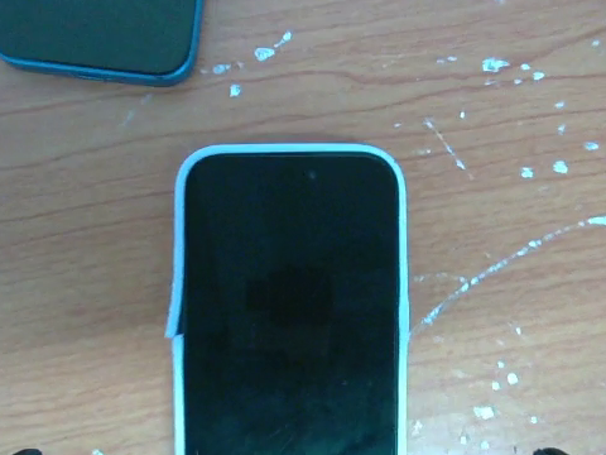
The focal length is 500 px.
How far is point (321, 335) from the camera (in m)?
0.165
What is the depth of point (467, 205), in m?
0.175
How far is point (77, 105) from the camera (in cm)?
17.1
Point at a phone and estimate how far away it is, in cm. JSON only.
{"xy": [289, 319], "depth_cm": 16.4}
